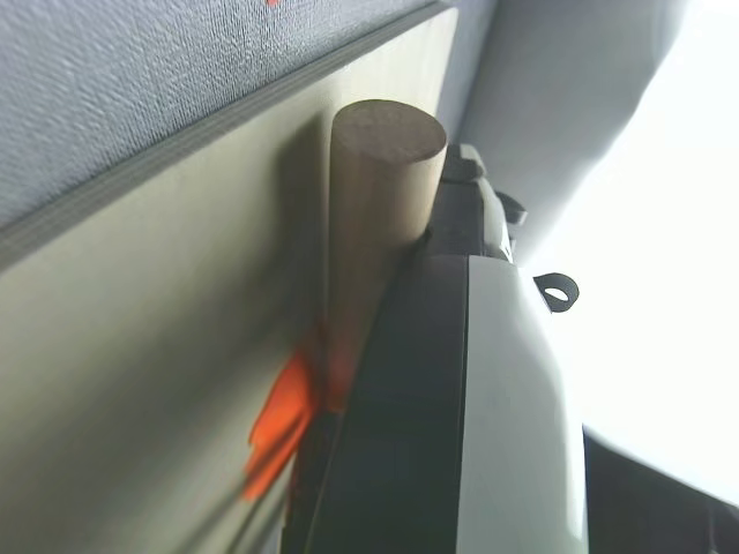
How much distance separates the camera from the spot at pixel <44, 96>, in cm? Its depth is about 4 cm.
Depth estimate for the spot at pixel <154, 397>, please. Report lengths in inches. 3 in.
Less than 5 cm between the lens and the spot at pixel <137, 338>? no
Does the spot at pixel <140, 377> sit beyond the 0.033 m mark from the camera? yes
